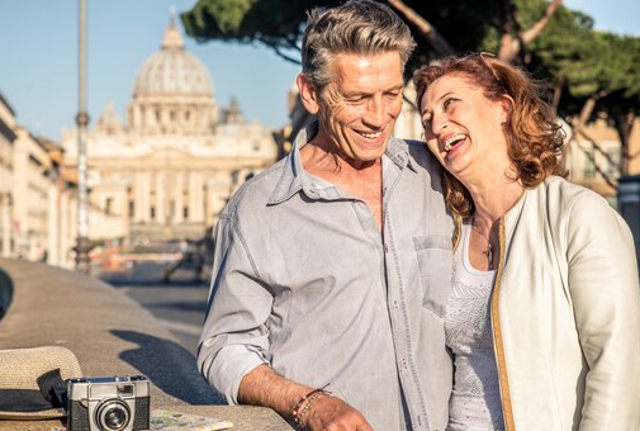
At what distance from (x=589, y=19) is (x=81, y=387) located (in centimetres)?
2769

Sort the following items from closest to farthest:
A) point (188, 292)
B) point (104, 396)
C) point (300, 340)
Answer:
point (104, 396)
point (300, 340)
point (188, 292)

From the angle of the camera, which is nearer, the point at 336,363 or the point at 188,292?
the point at 336,363

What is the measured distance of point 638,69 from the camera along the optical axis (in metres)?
30.8

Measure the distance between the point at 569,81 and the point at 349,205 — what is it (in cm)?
2442

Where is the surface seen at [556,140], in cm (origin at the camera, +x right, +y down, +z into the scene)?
(49, -16, 268)

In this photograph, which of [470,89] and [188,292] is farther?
[188,292]

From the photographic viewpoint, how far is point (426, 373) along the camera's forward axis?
8.66 ft

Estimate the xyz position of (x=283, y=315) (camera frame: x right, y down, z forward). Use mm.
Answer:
(-78, 211, 2712)

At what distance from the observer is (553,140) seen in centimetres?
267

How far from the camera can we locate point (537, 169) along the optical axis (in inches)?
104

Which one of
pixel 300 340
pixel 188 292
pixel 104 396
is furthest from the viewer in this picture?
pixel 188 292

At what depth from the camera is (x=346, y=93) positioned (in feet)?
8.84

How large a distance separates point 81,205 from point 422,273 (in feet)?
79.9

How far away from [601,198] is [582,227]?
9cm

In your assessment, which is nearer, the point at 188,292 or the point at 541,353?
the point at 541,353

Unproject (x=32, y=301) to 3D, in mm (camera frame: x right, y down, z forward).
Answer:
(-1871, 556, 8310)

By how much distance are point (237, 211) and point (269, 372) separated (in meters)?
0.36

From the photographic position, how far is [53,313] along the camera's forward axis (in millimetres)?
6945

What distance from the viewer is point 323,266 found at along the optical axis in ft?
8.70

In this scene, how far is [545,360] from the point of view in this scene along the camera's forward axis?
98.3 inches

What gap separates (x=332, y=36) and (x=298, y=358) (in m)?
0.68

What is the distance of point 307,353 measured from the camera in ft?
8.79
